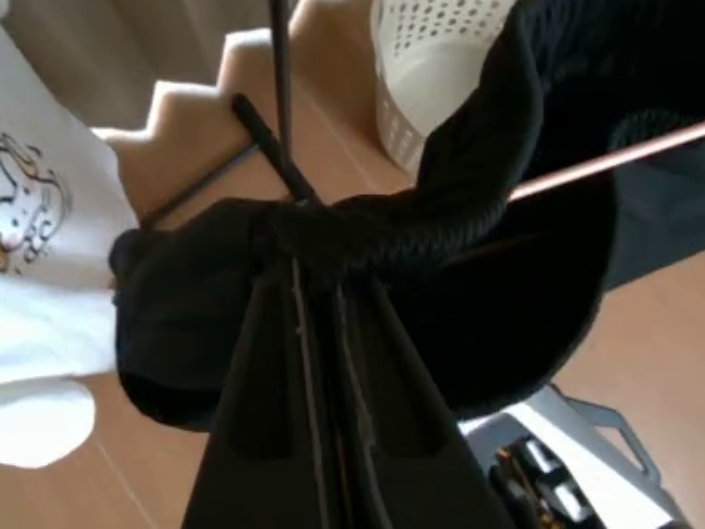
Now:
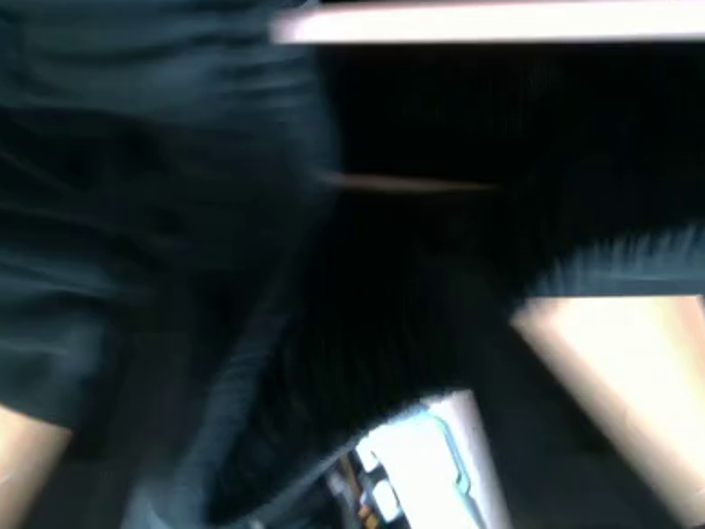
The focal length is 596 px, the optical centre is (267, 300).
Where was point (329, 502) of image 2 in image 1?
[514, 506]
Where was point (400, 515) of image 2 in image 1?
[590, 514]
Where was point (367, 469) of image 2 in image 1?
[545, 472]
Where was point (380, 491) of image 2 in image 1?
[562, 495]
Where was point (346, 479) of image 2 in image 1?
[523, 485]
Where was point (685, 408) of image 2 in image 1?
out of view
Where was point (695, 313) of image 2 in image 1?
out of view
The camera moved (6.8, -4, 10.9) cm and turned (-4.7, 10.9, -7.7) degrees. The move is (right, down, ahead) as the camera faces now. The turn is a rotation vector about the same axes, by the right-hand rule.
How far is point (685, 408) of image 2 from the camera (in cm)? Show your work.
Match in image 1: out of view, so can't triangulate
Depth ≈ 140.9 cm
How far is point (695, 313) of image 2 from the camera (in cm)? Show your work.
Match in image 1: out of view, so can't triangulate
Depth ≈ 142.6 cm
